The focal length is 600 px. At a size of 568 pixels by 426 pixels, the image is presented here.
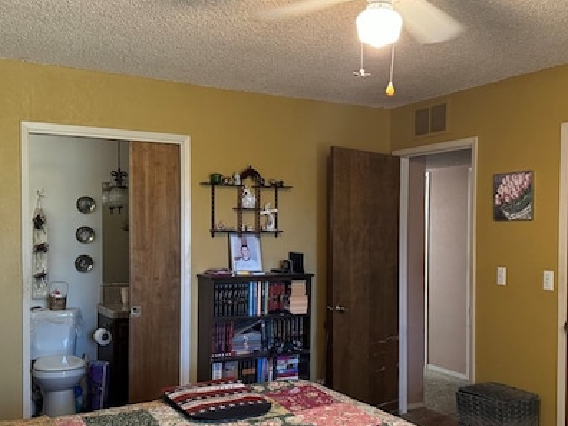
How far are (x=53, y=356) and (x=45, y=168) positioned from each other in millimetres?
1554

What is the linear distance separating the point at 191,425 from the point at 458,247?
13.9 ft

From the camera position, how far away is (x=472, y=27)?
2.90 metres

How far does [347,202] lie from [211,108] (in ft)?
3.83

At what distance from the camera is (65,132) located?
3.75m

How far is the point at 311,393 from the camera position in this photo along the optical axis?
275 centimetres

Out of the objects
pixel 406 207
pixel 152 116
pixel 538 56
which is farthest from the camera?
pixel 406 207

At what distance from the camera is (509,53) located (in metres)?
3.30

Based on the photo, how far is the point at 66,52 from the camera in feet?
11.2

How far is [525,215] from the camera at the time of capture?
144 inches

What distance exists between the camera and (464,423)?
360 centimetres

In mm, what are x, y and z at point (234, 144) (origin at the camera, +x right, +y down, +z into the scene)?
(-344, -480, 4246)

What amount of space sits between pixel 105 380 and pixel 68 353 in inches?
14.8

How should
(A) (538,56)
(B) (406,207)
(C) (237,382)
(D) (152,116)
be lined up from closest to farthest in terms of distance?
(C) (237,382), (A) (538,56), (D) (152,116), (B) (406,207)

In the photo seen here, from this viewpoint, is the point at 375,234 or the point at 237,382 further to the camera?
the point at 375,234

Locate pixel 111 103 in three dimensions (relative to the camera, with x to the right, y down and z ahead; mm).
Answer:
(-1083, -682, 3855)

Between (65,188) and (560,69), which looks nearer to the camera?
(560,69)

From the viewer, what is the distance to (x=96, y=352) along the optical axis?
5097mm

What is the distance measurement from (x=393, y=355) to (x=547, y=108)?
84.9 inches

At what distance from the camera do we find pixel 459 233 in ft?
19.5

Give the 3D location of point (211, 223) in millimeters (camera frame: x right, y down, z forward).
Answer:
(-497, 72, 4156)

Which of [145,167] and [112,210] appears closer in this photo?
[145,167]

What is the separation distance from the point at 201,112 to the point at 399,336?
2292 mm
